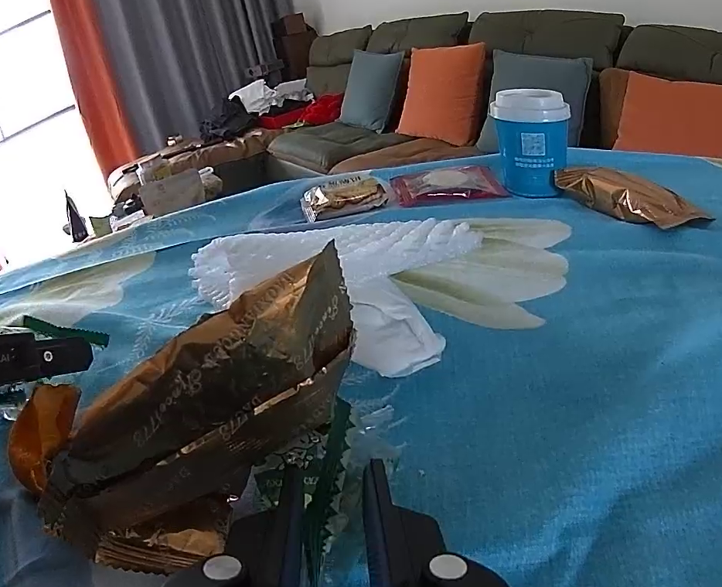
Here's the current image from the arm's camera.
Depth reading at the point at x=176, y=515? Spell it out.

twelve centimetres

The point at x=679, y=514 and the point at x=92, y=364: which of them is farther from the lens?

the point at x=92, y=364

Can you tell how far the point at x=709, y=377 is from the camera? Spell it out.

sixteen centimetres

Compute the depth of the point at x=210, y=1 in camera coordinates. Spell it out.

three hundred eleven centimetres

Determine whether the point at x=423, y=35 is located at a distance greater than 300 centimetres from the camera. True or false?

false

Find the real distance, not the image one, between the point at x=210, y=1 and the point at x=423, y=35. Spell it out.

two hundred fourteen centimetres

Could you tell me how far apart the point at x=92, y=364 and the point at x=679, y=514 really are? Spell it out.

twenty-eight centimetres

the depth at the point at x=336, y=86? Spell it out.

two hundred fifty-eight centimetres

